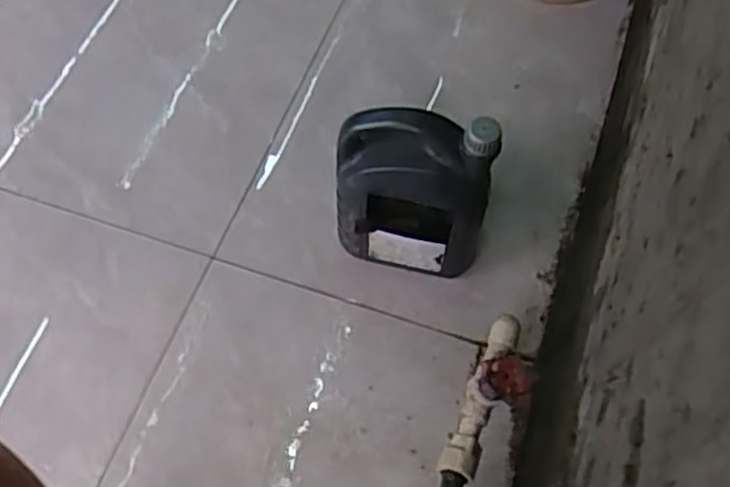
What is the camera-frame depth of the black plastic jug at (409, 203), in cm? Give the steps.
Opposite edges: (419, 108), (419, 273)
Physical size across the view ≈ 23.1 cm
Apparent size = 273 - 108 = 165 px
Focal length ≈ 740 px
Distance = focal length · physical size / apparent size = 740 · 23.1 / 165 = 103.6 cm
